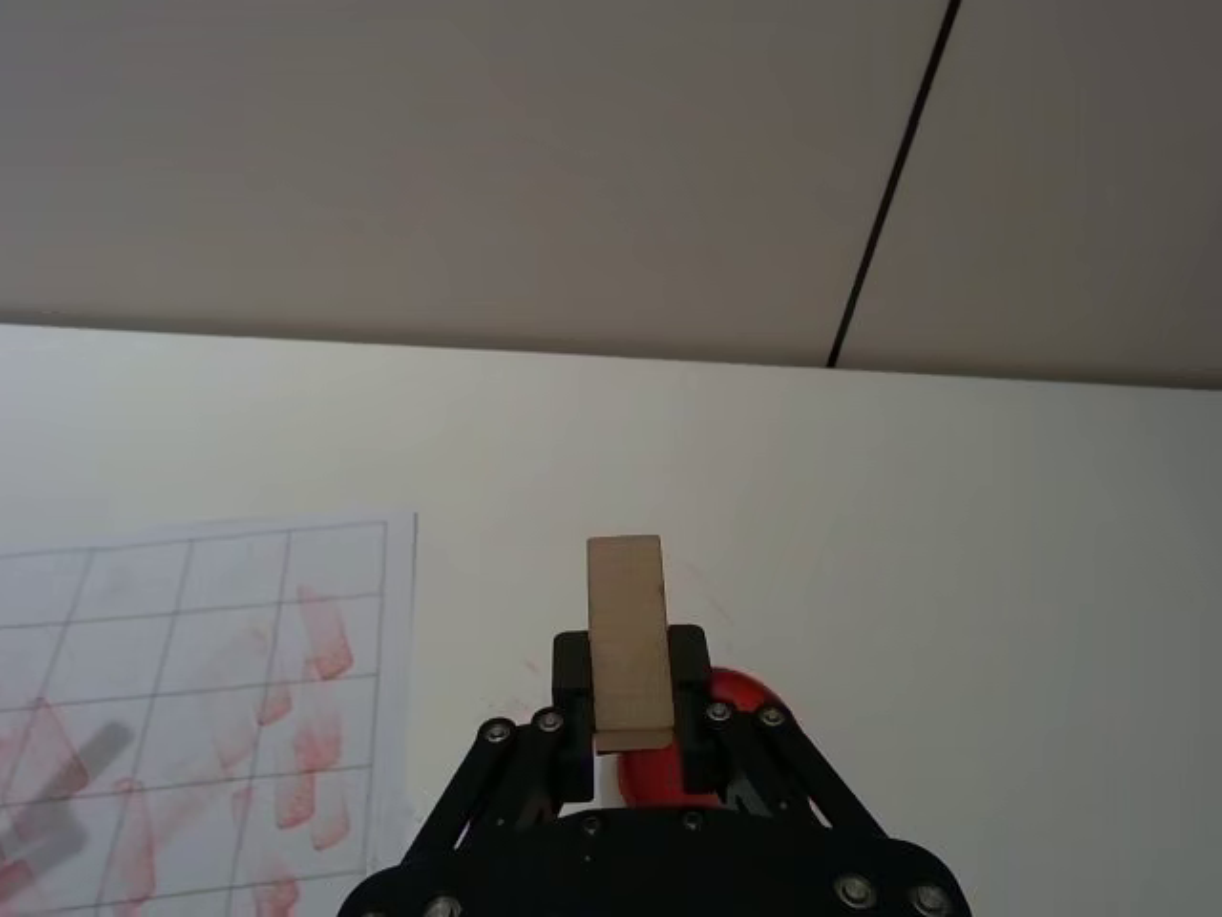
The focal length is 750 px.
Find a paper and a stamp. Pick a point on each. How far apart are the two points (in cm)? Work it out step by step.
Paper: pixel (191, 631), depth: about 29.1 cm
Stamp: pixel (627, 640), depth: about 17.0 cm
Difference in the image plane: about 16.9 cm
Depth difference = 29.1 - 17.0 = 12.1 cm
Total distance = sqrt(difference in the image plane^2 + depth difference^2) = sqrt(16.9^2 + 12.1^2) = 20.8 cm
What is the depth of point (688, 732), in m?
0.15
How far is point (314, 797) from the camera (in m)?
0.26
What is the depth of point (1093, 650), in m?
0.30
